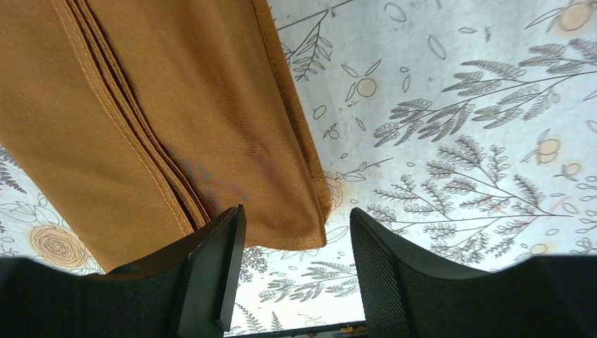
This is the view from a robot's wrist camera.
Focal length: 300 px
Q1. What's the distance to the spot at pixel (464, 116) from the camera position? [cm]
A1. 14.9 cm

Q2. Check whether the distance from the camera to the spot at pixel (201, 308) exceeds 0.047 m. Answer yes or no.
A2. yes

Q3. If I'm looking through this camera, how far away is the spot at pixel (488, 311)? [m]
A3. 0.044 m

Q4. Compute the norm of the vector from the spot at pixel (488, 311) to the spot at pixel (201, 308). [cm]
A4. 7.1 cm

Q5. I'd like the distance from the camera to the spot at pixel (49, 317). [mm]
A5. 39 mm

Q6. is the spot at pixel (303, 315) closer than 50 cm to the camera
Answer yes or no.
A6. yes

